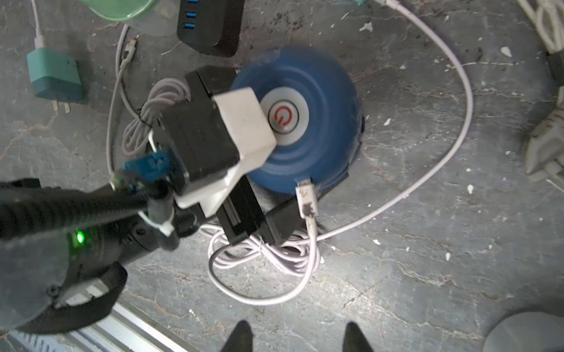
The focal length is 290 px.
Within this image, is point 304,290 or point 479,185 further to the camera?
point 304,290

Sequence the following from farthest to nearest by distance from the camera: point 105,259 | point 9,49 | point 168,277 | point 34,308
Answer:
point 9,49 → point 168,277 → point 105,259 → point 34,308

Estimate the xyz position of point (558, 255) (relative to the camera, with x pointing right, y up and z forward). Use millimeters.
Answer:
(217, -58, 215)

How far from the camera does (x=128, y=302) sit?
1.177 feet

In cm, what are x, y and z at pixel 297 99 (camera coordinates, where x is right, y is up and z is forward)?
(0.9, 4.0, 16.1)

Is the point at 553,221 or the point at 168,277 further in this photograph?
the point at 168,277

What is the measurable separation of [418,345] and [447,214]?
0.113 m

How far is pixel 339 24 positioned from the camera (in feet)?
0.845

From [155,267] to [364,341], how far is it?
31.2 centimetres

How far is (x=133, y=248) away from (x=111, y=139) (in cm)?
19.6

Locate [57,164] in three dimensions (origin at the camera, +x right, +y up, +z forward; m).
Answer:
(-0.277, 0.014, 0.380)

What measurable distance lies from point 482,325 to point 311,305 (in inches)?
5.80

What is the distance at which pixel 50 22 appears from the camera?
36.9 cm

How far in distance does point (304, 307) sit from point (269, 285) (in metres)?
0.039

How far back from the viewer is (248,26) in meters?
0.287

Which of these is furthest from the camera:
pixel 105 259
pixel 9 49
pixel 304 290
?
pixel 9 49

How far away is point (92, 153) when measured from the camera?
361 mm

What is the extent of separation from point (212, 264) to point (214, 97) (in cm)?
19.3

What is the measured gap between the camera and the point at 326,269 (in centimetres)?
27.7

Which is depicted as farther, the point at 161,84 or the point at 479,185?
the point at 161,84

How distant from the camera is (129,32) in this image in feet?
1.092

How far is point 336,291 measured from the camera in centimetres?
27.5

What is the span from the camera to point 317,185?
0.559 feet
